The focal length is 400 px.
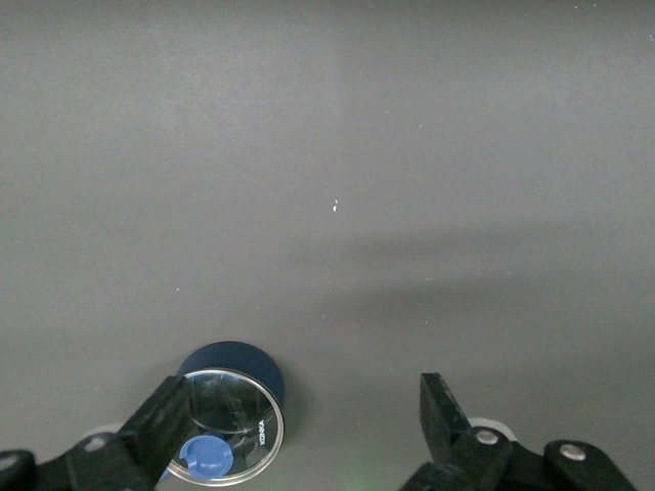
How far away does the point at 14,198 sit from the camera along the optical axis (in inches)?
19.52

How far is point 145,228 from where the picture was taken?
51.4cm

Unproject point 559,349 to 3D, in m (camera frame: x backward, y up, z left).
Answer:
(-0.588, -0.149, -0.341)

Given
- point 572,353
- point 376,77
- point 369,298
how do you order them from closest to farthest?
point 376,77, point 369,298, point 572,353

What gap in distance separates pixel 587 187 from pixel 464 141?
18.5cm

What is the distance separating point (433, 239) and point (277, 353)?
27.0 cm

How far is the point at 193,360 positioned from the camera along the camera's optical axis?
0.54 m

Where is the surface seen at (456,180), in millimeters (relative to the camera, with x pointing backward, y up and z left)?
(-519, 91, -165)

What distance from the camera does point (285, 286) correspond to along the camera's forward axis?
0.54 m

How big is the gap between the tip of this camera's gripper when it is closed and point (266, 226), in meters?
0.38

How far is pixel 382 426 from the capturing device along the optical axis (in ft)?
1.98

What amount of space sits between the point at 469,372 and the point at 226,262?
1.274ft

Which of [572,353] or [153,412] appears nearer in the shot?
[153,412]

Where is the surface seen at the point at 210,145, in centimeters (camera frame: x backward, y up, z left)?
(-49.3, 13.0, 15.0)

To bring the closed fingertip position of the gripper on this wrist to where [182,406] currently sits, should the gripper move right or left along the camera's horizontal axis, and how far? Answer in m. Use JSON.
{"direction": "left", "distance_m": 0.045}

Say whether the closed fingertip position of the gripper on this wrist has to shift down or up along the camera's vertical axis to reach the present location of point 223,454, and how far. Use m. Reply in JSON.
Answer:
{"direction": "down", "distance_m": 0.183}

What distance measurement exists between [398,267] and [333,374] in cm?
18.6

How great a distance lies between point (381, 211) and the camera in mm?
524

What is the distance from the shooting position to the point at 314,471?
61.9cm

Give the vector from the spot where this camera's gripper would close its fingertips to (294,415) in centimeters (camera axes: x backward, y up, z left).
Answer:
(-42.9, -18.7, 4.5)

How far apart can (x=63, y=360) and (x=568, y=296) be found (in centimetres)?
72.4

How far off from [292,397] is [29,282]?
39.1cm

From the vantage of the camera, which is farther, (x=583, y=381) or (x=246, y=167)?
(x=583, y=381)

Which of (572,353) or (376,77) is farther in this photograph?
(572,353)

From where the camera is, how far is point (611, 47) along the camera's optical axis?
19.12 inches

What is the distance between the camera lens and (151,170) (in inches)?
19.54

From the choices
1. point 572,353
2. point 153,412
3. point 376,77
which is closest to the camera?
point 153,412
